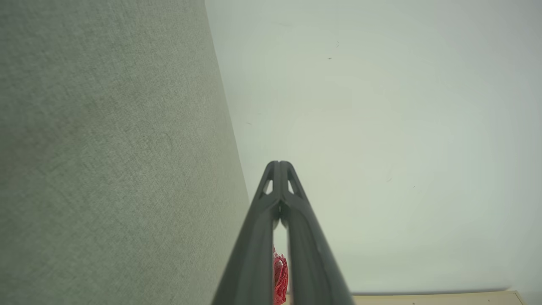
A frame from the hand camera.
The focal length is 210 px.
Depth check: which is nearer the camera, point (194, 76) or point (49, 104)?
A) point (194, 76)
B) point (49, 104)

B)

distance from camera to point (408, 218)?
A) 380.8 centimetres
B) 81.6 centimetres
C) 37.8 centimetres
D) 176.3 centimetres

B)

Point (354, 129) and point (194, 76): distance?
A) 51.8 centimetres
B) 27.7 centimetres
C) 96.7 centimetres

A)

What's the range from the camera to point (371, 145)?
A) 66.3 centimetres
B) 46.3 centimetres

A)

Tell me the distance between the camera and point (354, 129).
A) 40.4 centimetres
B) 25.7 centimetres
C) 63.6 centimetres
D) 100.1 centimetres

C)

Along the viewing direction, how far away is point (241, 152)?
A) 49.9 centimetres
B) 69.8 centimetres
C) 35.6 centimetres

B)

What distance is there between point (241, 152) and point (49, 104)?
A) 32.0 centimetres
B) 59.6 centimetres

B)

